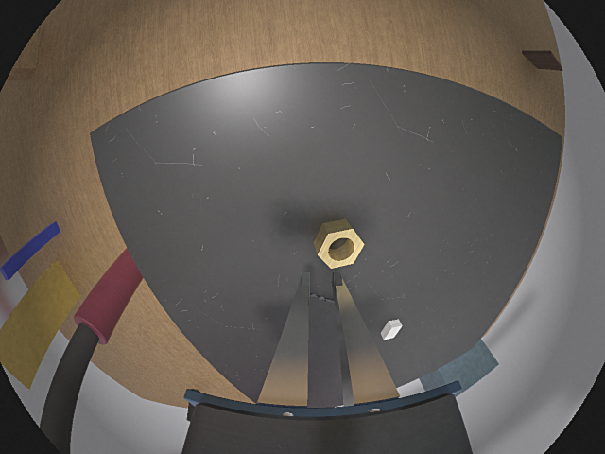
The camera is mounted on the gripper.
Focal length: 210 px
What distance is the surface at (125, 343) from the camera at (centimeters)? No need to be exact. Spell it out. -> one hundred fifty-one centimetres
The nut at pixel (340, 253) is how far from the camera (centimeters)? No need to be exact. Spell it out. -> twenty centimetres
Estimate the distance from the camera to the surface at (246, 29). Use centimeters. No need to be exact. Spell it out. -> sixty-two centimetres
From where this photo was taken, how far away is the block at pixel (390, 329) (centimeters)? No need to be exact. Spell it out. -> twenty-eight centimetres
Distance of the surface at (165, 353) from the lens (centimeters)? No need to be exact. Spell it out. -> one hundred sixty centimetres
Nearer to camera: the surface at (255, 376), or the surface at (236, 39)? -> the surface at (255, 376)
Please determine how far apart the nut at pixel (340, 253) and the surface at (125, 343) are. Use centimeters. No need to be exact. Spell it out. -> two hundred eighty-five centimetres
